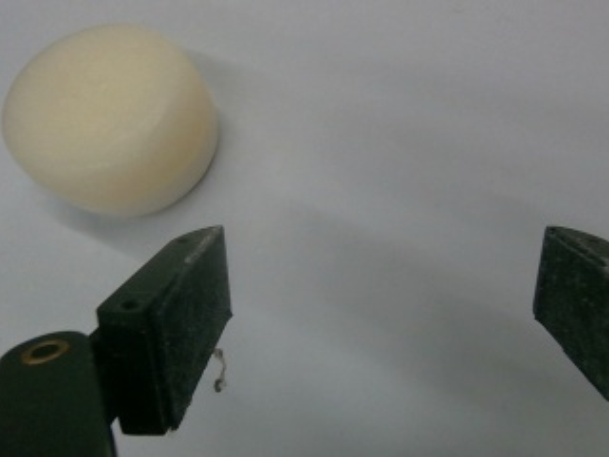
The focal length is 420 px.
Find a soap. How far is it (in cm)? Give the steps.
Position in the image: (107, 119)
Edges: (41, 49), (185, 193)
Span in the image = √((185 − 41)² + (193 − 49)²) = 204 px
True span ≈ 6.8 cm
Depth = focal length × true span ÷ span in the image = 420 × 6.8 ÷ 204 = 14.0 cm
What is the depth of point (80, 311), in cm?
14.4
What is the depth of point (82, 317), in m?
0.143
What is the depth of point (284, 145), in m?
0.159
